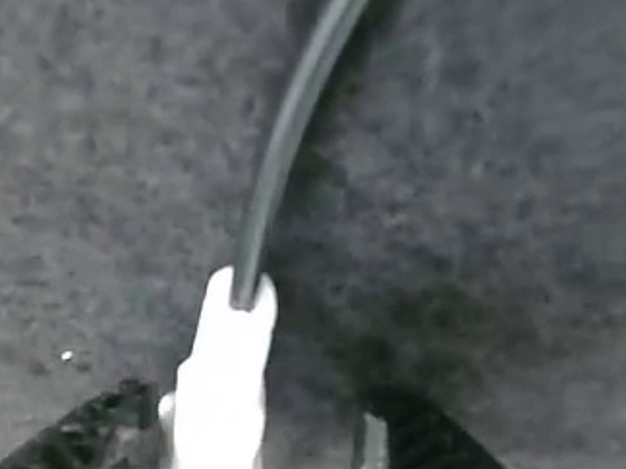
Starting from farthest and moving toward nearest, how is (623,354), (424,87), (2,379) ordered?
(2,379) > (623,354) > (424,87)

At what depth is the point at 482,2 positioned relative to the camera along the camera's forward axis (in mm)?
74

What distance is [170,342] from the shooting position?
0.388ft

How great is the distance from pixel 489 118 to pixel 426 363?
40mm

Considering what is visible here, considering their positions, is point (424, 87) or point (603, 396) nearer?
point (424, 87)

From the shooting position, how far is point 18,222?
10.4 cm

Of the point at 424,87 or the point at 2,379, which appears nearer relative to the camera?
the point at 424,87

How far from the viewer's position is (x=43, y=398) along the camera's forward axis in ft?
0.45

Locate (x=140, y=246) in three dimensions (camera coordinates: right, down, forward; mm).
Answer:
(-21, 1, 104)

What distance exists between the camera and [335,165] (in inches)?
3.54

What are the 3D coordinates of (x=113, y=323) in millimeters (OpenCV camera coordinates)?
(-27, 12, 117)

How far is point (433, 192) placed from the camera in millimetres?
90

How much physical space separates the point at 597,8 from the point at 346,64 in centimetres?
2.1

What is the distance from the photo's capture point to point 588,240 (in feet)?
0.30

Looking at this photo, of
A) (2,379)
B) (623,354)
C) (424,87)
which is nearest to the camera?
(424,87)

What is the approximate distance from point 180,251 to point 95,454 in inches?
1.16

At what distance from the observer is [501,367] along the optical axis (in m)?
0.11

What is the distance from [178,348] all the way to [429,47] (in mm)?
59

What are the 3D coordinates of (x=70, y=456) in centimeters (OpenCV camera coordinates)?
(-3.1, 2.8, 10.9)

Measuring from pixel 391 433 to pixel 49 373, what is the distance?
53mm

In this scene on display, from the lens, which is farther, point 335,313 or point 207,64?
point 335,313

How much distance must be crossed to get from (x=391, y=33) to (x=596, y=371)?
0.170ft

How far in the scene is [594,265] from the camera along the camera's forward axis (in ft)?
0.30
